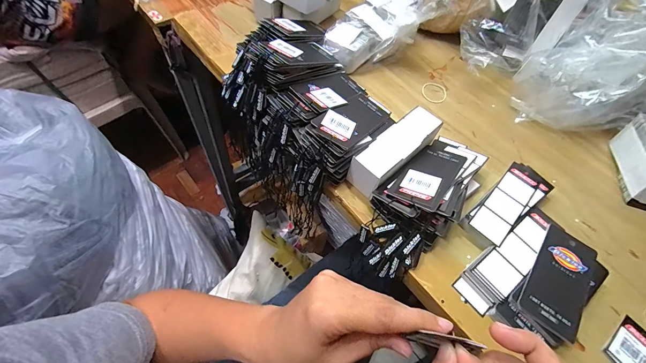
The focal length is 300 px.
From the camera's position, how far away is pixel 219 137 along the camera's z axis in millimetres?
750

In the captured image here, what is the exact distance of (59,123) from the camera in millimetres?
462

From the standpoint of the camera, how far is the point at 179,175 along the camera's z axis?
131.3 centimetres

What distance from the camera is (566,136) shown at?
43.3cm

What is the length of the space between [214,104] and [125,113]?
1.966ft

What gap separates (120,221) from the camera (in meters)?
0.451

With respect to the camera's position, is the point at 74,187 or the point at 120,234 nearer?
the point at 74,187

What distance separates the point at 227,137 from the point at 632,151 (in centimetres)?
74.7

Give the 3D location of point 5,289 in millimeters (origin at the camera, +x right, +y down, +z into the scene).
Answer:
(-336, 114, 319)

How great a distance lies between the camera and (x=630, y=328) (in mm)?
292

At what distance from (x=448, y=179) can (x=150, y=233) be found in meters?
0.501

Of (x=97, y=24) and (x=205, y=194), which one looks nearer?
(x=97, y=24)

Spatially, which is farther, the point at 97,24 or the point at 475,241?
the point at 97,24

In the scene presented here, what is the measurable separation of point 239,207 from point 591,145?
84.7 cm

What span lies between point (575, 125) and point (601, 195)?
4.25 inches

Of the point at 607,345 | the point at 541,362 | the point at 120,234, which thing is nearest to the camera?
the point at 541,362

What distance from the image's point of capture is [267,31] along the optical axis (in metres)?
0.393

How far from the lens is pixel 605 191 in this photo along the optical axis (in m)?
0.382

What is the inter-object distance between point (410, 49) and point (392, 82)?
97mm

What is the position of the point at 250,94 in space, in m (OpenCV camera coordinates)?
(-0.086, -0.104, 0.361)

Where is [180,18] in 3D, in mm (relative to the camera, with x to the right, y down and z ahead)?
(-227, -259, 481)

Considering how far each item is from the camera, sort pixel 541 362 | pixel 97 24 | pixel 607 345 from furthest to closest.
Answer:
pixel 97 24, pixel 607 345, pixel 541 362

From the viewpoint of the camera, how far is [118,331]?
241 millimetres
